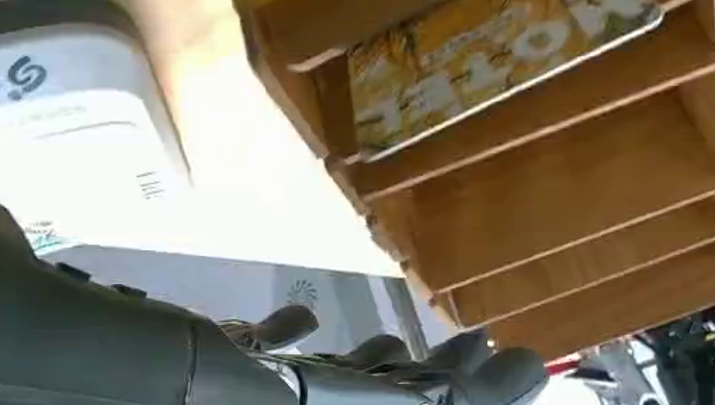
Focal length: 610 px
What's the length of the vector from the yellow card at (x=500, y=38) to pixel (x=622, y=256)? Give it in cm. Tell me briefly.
The actual distance between the yellow card at (x=500, y=38) and pixel (x=622, y=256) is close to 13.2 centimeters.
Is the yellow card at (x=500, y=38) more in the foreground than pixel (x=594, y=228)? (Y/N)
Y.
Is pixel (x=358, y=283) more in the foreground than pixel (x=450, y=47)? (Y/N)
N.
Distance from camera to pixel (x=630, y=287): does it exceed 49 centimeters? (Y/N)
N.
